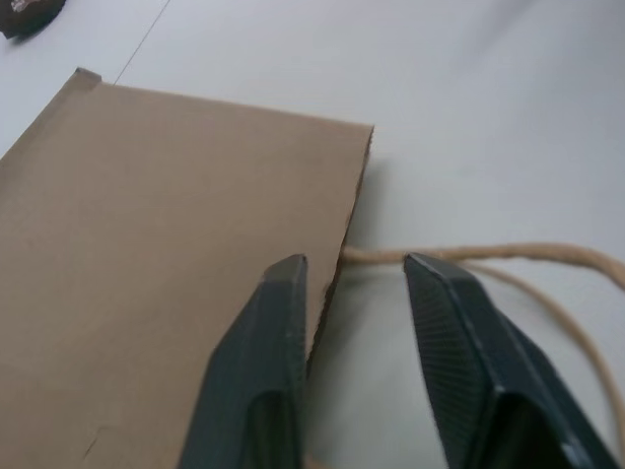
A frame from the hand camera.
In camera coordinates, the spot at (462, 308) has a depth of 7.0 centimeters.
Checking the spot at (56, 134) against the spot at (149, 35), the farther from the camera turns out to be the spot at (149, 35).
The spot at (75, 130) has a depth from the camera of 21.5 centimeters.
The distance from the camera to the spot at (119, 164) is 19.6 centimeters.
The z-distance from the camera to the spot at (76, 270) is 15.2 centimeters.
The spot at (149, 35) lies at a distance from the spot at (462, 308) of about 29.5 centimeters.
The distance from the spot at (75, 130) to the spot at (56, 134) is 1.2 centimeters.
The spot at (27, 299) sits 15.6 centimeters from the camera.
